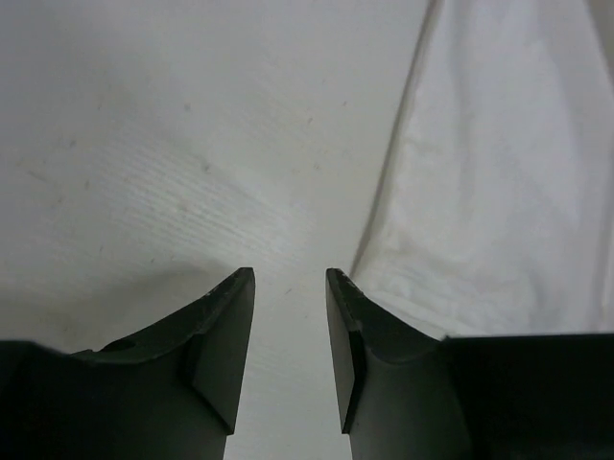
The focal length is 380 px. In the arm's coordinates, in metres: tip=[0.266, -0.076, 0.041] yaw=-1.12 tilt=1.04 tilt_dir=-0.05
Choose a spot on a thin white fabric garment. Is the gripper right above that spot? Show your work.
Thin white fabric garment: at (489, 243)
Spot straight below the gripper: (246, 269)
Error right in the image ≈ 0.236 m
Error up in the image ≈ 0.005 m
Image right, in the arm's axes = (cos(yaw), sin(yaw)) = (cos(-1.12), sin(-1.12)) = (0.436, -0.900)
Image up, in the arm's axes = (-sin(yaw), cos(yaw)) = (0.900, 0.436)
Move = error right * image right + error up * image up = 0.236 * (0.436, -0.900) + 0.005 * (0.900, 0.436) = (0.107, -0.210) m
Goal = tip + move = (0.266, -0.076) + (0.107, -0.210) = (0.373, -0.286) m
Distance to move = sqrt(0.107^2 + (-0.210)^2) = 0.236 m
Lined up (within 0.02 m)? 0.236 >= 0.02, so no
